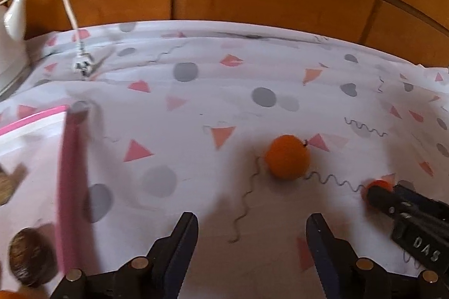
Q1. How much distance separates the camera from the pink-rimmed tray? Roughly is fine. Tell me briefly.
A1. It's about 139 millimeters away.

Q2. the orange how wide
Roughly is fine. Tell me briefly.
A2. I'd estimate 37 millimeters.

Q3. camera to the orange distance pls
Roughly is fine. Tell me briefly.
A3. The orange sits about 187 millimeters away.

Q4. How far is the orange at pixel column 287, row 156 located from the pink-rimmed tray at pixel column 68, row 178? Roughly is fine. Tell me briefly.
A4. ~175 millimeters

